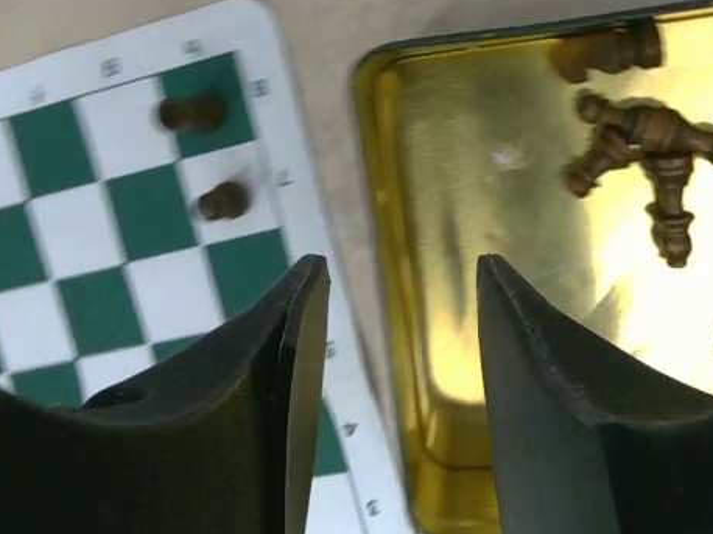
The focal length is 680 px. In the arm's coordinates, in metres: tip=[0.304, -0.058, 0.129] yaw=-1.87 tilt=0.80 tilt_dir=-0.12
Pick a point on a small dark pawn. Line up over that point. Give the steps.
Small dark pawn: at (224, 203)
Spot straight below the gripper: (460, 203)
Offset right in the image ≈ -0.092 m
Offset up in the image ≈ 0.001 m
Image right, in the arm's axes = (cos(yaw), sin(yaw)) = (cos(-1.87), sin(-1.87)) = (-0.295, -0.956)
Image up, in the arm's axes = (-sin(yaw), cos(yaw)) = (0.956, -0.295)
Move = offset right × image right + offset up × image up = -0.092 × (-0.295, -0.956) + 0.001 × (0.956, -0.295) = (0.028, 0.088) m
New position = tip + move = (0.304, -0.058) + (0.028, 0.088) = (0.332, 0.030) m
Distance to move = √(0.028² + 0.088²) = 0.092 m
Lined up before the move (within 0.02 m)? 0.092 ≥ 0.02, so no
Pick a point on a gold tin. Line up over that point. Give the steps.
Gold tin: at (472, 129)
Spot straight below the gripper: (460, 203)
Offset right in the image ≈ 0.004 m
Offset up in the image ≈ 0.030 m
Image right, in the arm's axes = (cos(yaw), sin(yaw)) = (cos(-1.87), sin(-1.87)) = (-0.295, -0.956)
Image up, in the arm's axes = (-sin(yaw), cos(yaw)) = (0.956, -0.295)
Move = offset right × image right + offset up × image up = 0.004 × (-0.295, -0.956) + 0.030 × (0.956, -0.295) = (0.027, -0.013) m
New position = tip + move = (0.304, -0.058) + (0.027, -0.013) = (0.331, -0.071) m
Distance to move = √(0.027² + (-0.013)²) = 0.030 m
Lined up before the move (within 0.02 m)? 0.030 ≥ 0.02, so no
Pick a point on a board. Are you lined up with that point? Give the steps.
Board: at (19, 176)
Spot straight below the gripper: (460, 203)
Offset right in the image ≈ -0.192 m
Offset up in the image ≈ 0.010 m
Image right, in the arm's axes = (cos(yaw), sin(yaw)) = (cos(-1.87), sin(-1.87)) = (-0.295, -0.956)
Image up, in the arm's axes = (-sin(yaw), cos(yaw)) = (0.956, -0.295)
Move = offset right × image right + offset up × image up = -0.192 × (-0.295, -0.956) + 0.010 × (0.956, -0.295) = (0.066, 0.181) m
New position = tip + move = (0.304, -0.058) + (0.066, 0.181) = (0.370, 0.123) m
Distance to move = √(0.066² + 0.181²) = 0.193 m
Lined up (within 0.02 m)? 0.193 ≥ 0.02, so no
